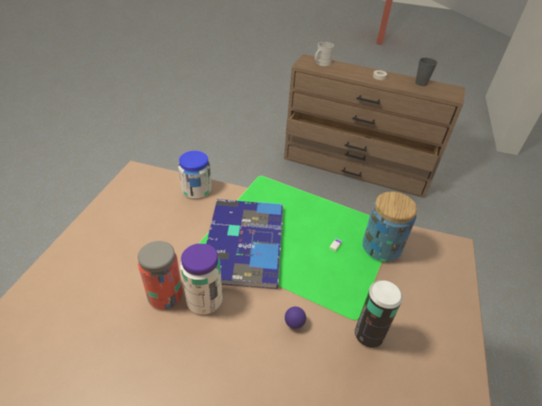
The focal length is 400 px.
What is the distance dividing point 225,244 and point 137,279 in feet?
0.615

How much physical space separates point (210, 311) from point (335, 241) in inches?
12.35

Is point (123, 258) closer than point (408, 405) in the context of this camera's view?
No

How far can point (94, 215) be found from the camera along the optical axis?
92.0 centimetres

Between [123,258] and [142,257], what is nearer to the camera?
[142,257]

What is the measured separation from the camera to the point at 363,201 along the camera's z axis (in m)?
2.017

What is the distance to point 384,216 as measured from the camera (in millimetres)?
781

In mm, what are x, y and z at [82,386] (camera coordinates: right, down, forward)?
(-301, 293, 641)

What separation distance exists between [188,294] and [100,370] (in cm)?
18.2

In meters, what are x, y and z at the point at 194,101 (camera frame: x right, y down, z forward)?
(-0.512, -0.679, 2.680)

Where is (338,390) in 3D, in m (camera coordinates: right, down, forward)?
(0.110, 0.305, 0.656)

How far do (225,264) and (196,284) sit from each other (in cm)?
13.9

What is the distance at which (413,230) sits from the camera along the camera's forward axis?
0.933m

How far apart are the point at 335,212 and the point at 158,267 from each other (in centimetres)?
45.8

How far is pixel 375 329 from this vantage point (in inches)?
26.25

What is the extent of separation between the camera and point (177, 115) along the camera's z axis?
2.539 m

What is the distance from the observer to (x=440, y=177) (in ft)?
7.195

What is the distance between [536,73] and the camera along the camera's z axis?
2087 mm

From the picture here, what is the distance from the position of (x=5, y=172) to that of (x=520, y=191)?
8.815 feet

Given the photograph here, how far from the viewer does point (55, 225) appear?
1.803m
